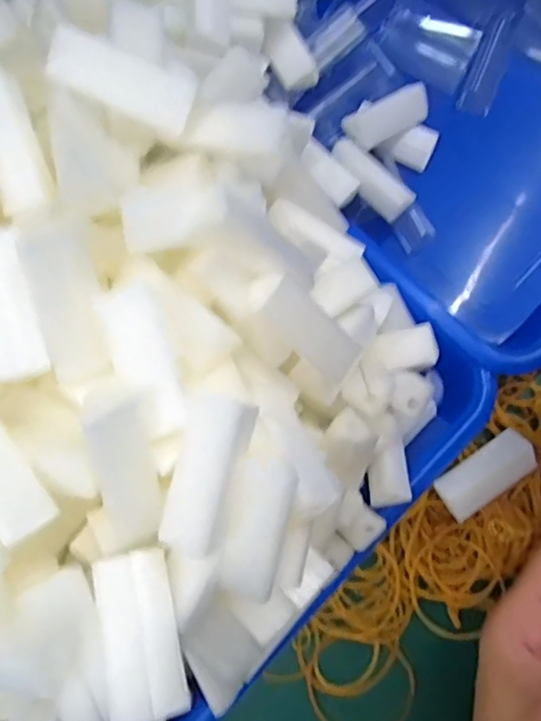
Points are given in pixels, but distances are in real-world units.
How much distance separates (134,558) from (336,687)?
0.468 feet

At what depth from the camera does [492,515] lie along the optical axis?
27.5 centimetres

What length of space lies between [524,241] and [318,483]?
0.704ft

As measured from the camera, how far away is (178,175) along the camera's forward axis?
0.222 m

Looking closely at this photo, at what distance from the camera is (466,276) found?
1.064ft

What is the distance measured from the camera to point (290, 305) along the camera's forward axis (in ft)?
0.667

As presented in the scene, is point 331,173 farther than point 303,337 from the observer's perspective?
Yes

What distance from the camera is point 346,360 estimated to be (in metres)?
0.220

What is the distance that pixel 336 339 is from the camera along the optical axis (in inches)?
8.57

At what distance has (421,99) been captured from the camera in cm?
31.3

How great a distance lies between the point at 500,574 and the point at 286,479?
0.144 metres

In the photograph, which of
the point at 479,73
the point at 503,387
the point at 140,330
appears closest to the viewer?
the point at 140,330

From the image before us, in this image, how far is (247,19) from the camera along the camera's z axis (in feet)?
0.898

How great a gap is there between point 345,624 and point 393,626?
23 mm

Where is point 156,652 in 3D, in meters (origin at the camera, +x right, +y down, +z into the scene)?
(-0.031, 0.083, 0.185)

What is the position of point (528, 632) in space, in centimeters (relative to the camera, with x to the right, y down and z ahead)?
(9.4, 9.8, 21.7)

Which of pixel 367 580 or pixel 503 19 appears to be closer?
pixel 367 580

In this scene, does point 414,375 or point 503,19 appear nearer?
point 414,375

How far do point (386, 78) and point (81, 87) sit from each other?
0.179 m

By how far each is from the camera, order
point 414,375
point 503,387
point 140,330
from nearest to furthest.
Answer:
point 140,330 → point 414,375 → point 503,387

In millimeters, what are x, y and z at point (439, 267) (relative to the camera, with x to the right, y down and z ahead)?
(92, -50, 323)

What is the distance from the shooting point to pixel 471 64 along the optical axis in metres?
0.337

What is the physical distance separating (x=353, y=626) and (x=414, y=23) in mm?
327
